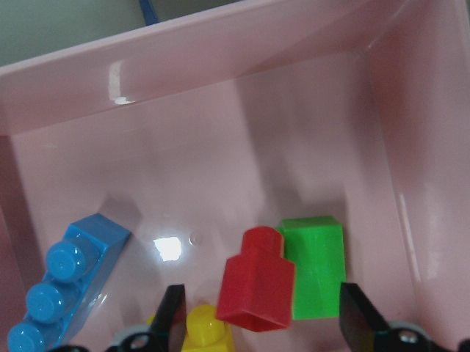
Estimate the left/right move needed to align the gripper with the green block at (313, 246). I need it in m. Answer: 0.04 m to the right
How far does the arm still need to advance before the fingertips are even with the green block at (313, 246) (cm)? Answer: 7 cm
